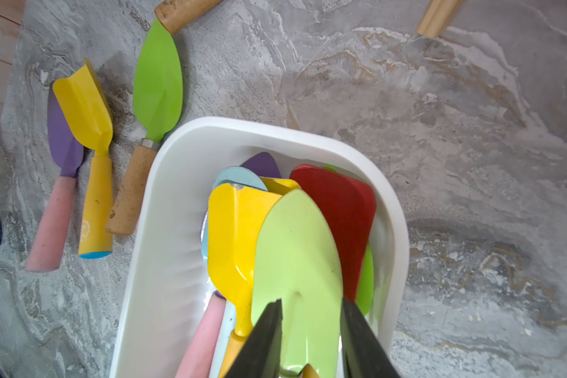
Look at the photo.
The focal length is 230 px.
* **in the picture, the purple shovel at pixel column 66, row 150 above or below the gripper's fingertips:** above
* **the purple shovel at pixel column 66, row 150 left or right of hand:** left
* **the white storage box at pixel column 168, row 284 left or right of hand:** left
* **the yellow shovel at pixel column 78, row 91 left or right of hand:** left
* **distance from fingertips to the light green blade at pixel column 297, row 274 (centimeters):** 3.7
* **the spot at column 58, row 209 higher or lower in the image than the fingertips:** higher
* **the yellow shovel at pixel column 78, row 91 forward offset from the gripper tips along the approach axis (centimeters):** 21.4
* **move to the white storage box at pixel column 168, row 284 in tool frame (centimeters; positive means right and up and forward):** -10.9, -5.1, 5.8
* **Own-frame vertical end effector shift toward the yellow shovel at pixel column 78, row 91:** up
